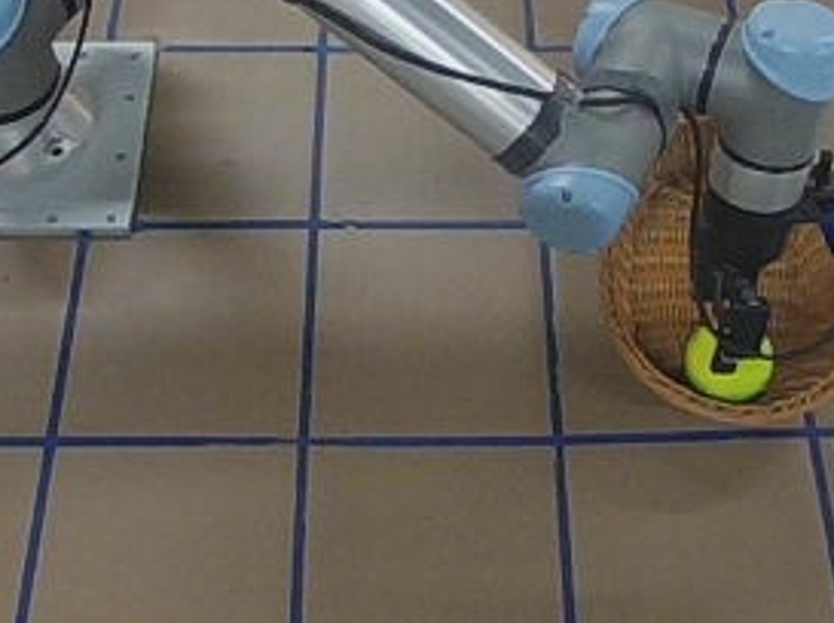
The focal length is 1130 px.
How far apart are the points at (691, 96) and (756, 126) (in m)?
0.052
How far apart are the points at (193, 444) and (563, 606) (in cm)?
37.2
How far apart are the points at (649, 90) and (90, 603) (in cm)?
64.7
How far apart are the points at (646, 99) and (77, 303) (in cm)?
62.2
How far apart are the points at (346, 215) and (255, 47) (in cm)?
25.8
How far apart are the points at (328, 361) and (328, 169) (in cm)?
23.0
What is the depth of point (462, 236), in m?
1.178
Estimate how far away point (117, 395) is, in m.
1.089
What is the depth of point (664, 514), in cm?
102.8
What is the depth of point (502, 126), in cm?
77.9
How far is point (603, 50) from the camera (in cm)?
86.6
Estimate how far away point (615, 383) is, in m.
1.089
